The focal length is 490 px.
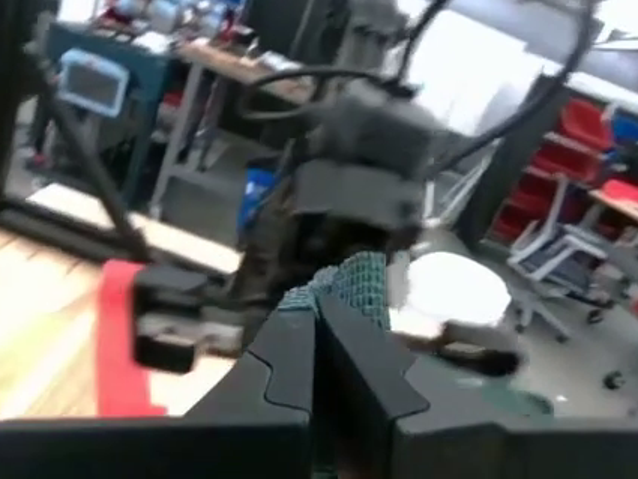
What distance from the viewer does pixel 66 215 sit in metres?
0.620

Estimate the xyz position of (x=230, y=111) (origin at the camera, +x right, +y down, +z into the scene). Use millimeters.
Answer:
(-572, -816, 3047)

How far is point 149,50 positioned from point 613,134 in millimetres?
3554

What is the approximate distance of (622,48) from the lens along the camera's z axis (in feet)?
14.834

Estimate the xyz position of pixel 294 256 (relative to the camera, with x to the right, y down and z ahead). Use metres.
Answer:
(-0.012, 0.008, 0.231)

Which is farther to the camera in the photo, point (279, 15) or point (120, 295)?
point (279, 15)

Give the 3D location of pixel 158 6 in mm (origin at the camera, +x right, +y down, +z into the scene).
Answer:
(-724, -1047, 2090)

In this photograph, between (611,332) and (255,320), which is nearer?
(255,320)

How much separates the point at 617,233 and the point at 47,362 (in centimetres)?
395.7

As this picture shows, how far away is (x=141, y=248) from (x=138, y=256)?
11 mm

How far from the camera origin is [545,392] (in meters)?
2.705

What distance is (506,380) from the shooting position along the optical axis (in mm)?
244

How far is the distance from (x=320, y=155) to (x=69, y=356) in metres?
0.353

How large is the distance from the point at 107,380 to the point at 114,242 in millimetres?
236

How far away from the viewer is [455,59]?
4152 millimetres

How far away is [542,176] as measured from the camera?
400.9cm

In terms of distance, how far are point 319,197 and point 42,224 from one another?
1.697 ft

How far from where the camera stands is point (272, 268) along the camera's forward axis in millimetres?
233

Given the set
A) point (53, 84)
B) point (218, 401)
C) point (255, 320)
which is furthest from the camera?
point (53, 84)

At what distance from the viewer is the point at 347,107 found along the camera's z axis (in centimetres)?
24.1

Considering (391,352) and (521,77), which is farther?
(521,77)

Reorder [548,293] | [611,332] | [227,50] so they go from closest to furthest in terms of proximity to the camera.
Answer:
[227,50] < [548,293] < [611,332]

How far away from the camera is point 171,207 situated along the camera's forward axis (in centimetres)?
249.3
